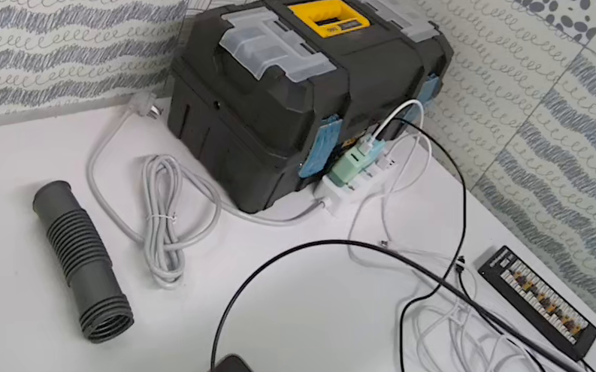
<question>How far is the point at (495, 83) from where the picture was taken? Give it in cm. A rough figure will do. Digits only.</question>
<answer>85</answer>
<question>Find the distance between the point at (342, 290) and the camera. Give it in cm. A rough figure will do. Digits only.</question>
<answer>63</answer>
<question>Can you tell me whether the point at (27, 27) or the point at (499, 55) is closer to the camera?</question>
<answer>point at (27, 27)</answer>
<question>camera to the point at (60, 25) longer than camera to the point at (465, 56)? Write 1 for yes and 0 for no.</question>
<answer>0</answer>
<question>What's the camera depth reading for the point at (55, 12)? Give it in cm. A rough figure will do. Digits only.</question>
<answer>57</answer>
